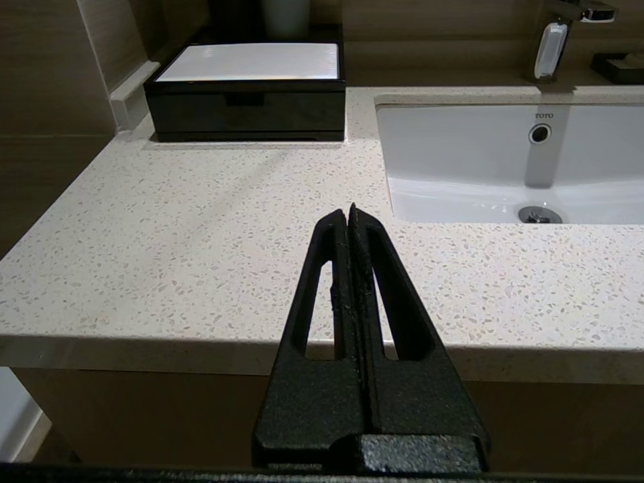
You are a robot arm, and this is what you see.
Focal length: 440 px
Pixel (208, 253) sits 35.0 cm from the camera.
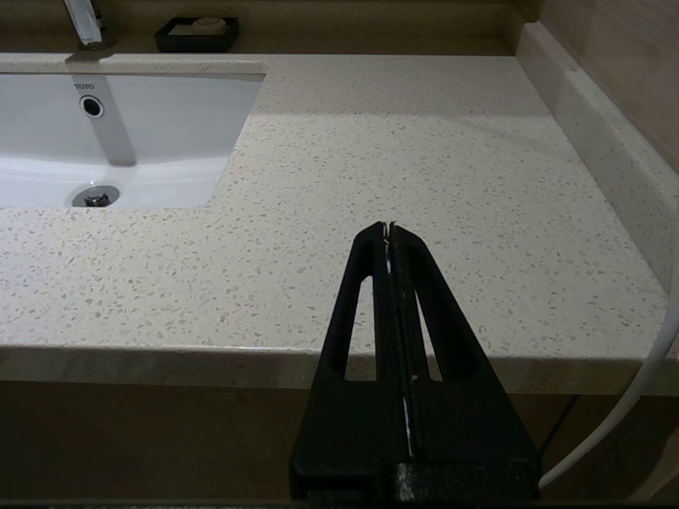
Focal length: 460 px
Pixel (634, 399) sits 23.7 cm from the camera.
